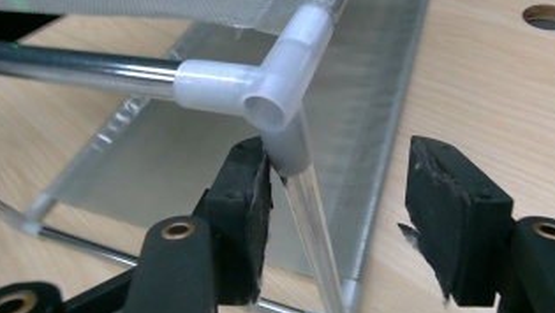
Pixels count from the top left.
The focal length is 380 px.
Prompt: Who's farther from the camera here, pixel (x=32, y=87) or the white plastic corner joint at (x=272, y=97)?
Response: That's pixel (x=32, y=87).

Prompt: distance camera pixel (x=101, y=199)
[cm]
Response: Approximately 32.9 centimeters.

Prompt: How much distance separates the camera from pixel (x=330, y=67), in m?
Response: About 0.382 meters from the camera.

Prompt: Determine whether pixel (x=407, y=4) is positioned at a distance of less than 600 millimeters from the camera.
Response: Yes

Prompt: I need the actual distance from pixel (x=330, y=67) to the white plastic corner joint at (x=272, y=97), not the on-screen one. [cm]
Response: Close to 33.0 centimeters.

